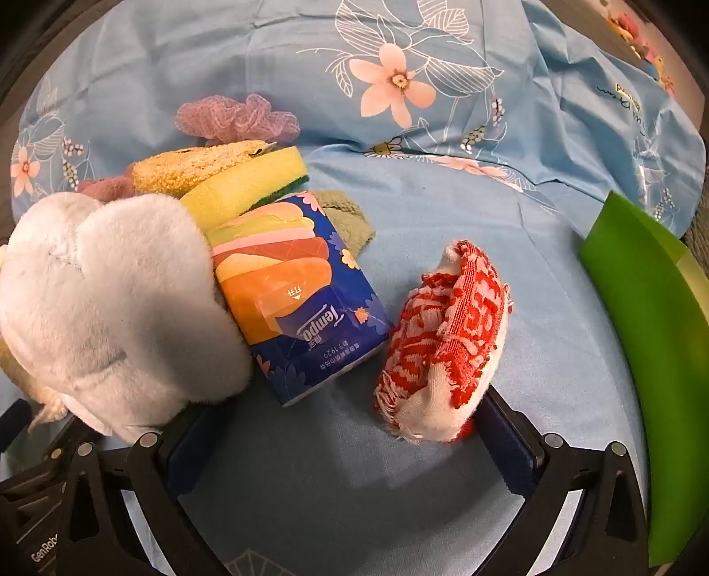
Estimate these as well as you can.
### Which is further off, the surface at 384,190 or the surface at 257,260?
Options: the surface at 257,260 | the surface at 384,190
the surface at 384,190

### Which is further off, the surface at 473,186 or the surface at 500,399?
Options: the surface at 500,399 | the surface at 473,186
the surface at 473,186

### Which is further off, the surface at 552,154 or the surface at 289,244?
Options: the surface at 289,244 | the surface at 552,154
the surface at 552,154

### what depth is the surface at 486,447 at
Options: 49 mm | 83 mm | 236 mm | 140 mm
83 mm

